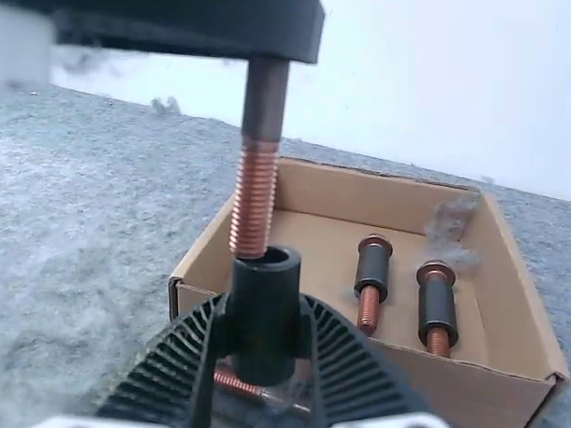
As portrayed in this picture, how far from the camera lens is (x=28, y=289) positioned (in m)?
0.225

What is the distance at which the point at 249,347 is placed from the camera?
113 mm

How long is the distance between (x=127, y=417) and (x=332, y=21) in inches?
16.01

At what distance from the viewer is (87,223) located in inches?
11.33

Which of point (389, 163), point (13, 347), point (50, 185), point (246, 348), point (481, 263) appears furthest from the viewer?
point (389, 163)

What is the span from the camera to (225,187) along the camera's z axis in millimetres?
355

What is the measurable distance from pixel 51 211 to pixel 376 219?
0.758 feet

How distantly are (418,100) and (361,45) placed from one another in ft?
0.251

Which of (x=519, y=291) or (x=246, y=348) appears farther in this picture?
(x=519, y=291)

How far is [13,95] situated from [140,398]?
59.4 centimetres

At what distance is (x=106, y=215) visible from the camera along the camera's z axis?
30.0 cm

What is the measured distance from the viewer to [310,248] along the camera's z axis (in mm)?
282

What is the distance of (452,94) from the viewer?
1.288ft

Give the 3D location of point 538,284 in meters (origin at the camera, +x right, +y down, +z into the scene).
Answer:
(0.158, 0.044, 0.263)

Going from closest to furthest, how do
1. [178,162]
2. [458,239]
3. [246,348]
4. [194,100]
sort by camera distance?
[246,348] → [458,239] → [178,162] → [194,100]

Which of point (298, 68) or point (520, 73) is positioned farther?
point (298, 68)

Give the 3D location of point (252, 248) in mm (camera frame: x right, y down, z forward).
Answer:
(-8, 9, 106)

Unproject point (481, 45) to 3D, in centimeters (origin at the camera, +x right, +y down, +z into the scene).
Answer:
(17.0, -14.7, 36.6)

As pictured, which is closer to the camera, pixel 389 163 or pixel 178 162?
pixel 178 162

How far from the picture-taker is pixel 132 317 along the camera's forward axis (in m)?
0.212

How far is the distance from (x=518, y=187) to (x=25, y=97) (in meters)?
0.583

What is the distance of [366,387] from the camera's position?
85 millimetres

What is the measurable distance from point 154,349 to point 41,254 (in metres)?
0.193
